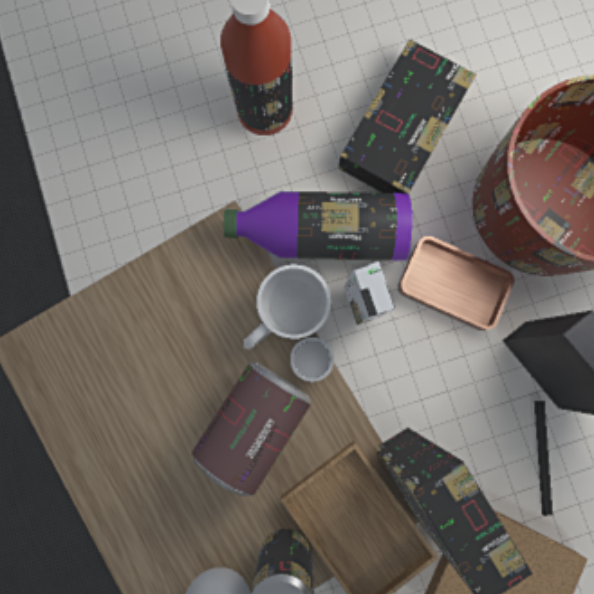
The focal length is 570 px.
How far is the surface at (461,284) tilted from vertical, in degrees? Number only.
90

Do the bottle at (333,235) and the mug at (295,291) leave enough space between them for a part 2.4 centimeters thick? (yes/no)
No

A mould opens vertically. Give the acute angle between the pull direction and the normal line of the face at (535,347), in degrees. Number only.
90

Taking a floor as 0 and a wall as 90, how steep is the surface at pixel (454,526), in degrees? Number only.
0

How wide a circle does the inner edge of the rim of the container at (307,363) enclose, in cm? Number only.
3.9

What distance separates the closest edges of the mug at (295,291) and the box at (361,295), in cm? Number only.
2.1

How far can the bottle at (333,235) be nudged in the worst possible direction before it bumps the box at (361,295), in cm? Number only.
1.6

